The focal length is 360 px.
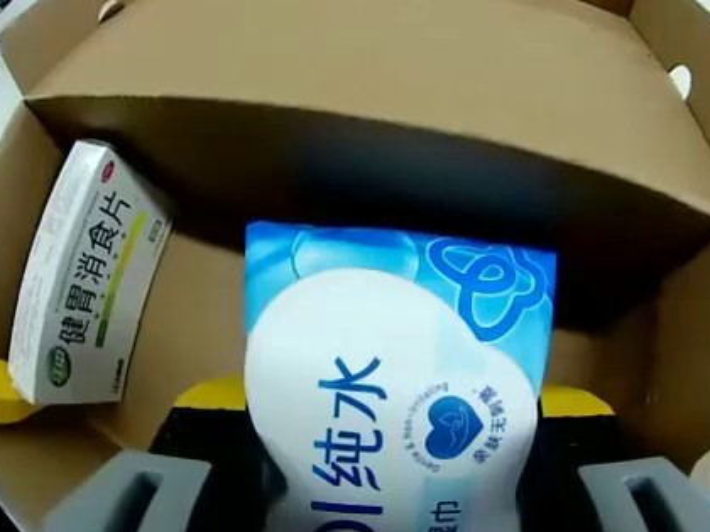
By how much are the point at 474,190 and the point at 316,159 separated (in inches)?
1.77

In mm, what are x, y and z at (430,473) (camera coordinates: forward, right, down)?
(80, 18, 55)

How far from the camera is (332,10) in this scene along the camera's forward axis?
106mm

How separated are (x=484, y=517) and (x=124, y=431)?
17.8 cm

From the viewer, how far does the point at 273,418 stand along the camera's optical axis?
0.08m

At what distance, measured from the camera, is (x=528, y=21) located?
0.11 m

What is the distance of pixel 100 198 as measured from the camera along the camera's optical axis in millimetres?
118

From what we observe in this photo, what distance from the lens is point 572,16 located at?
0.11 meters

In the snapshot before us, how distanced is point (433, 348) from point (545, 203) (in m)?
0.05

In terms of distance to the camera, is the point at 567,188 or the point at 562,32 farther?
the point at 562,32

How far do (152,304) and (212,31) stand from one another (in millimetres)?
134

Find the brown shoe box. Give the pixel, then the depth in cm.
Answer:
(389, 32), 9.7 cm

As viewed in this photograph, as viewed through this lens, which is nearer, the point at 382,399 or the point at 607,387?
the point at 382,399

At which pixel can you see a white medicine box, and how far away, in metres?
[83, 277], 0.119 metres

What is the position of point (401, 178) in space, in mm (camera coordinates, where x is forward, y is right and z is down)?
(95, 13, -24)

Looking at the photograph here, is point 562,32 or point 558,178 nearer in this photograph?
point 558,178

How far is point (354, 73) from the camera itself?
8.5 cm

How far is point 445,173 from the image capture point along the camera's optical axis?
0.09 meters

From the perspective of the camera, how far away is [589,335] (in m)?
0.14
